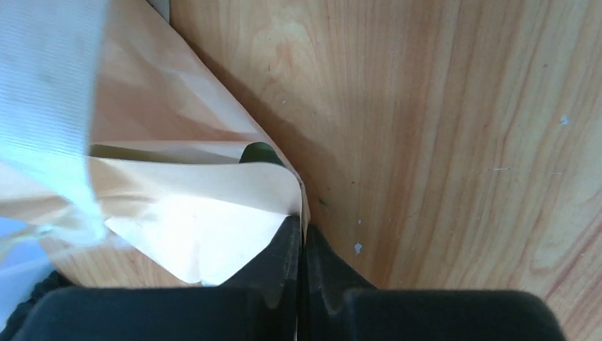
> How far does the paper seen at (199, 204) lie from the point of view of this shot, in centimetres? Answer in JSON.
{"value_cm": 16.7}
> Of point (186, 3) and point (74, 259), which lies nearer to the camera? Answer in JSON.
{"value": "point (186, 3)"}
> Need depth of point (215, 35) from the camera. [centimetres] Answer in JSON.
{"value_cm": 13.9}
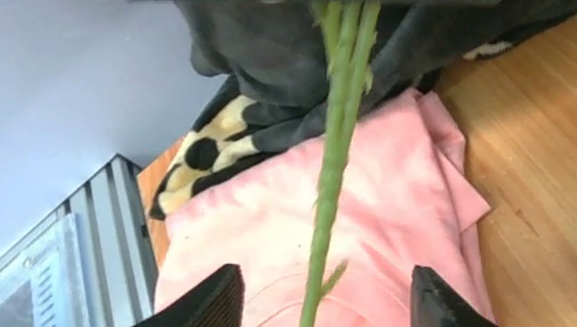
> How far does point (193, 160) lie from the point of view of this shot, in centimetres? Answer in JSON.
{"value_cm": 48.5}
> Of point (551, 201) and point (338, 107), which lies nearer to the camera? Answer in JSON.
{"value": "point (338, 107)"}
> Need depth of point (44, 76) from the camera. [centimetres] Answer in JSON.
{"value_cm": 52.7}
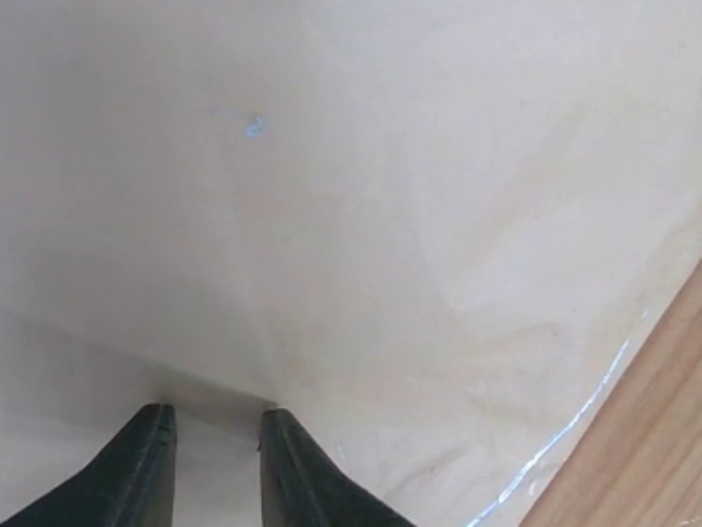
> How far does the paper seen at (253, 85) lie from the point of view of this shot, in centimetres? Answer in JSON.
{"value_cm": 13.4}
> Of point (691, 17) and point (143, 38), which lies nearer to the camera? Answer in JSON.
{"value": "point (143, 38)"}
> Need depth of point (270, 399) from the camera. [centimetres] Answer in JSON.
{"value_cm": 14.9}
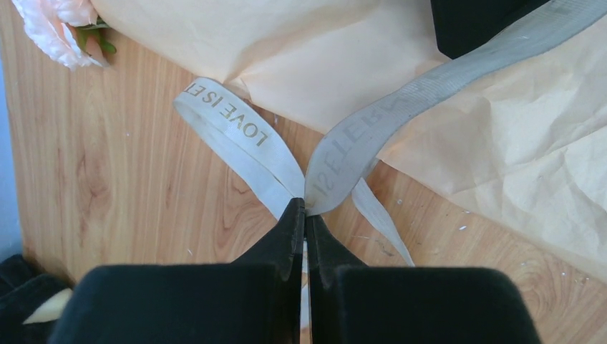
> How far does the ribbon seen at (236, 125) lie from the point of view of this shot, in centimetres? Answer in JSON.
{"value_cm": 21.2}
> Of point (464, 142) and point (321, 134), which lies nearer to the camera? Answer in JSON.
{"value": "point (464, 142)"}
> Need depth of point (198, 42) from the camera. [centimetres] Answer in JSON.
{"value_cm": 18.9}
